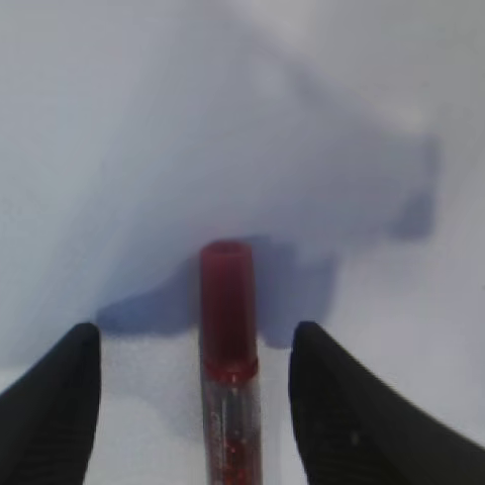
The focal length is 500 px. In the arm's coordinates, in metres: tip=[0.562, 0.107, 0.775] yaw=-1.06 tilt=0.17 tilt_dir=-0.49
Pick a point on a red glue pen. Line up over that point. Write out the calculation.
Red glue pen: pixel (228, 330)
Spot straight below the gripper: (194, 350)
Gap right in the image ≈ 0.007 m
Gap up in the image ≈ 0.006 m
Image right, in the arm's axes = (cos(yaw), sin(yaw)) = (cos(-1.06), sin(-1.06)) = (0.489, -0.872)
Image up, in the arm's axes = (-sin(yaw), cos(yaw)) = (0.872, 0.489)
Move = gap right × image right + gap up × image up = 0.007 × (0.489, -0.872) + 0.006 × (0.872, 0.489) = (0.009, -0.003) m
New position = tip + move = (0.562, 0.107) + (0.009, -0.003) = (0.571, 0.104) m
Length of the move = √(0.009² + (-0.003)²) = 0.009 m
Lined up before the move (within 0.02 m)? 0.009 < 0.02, so yes
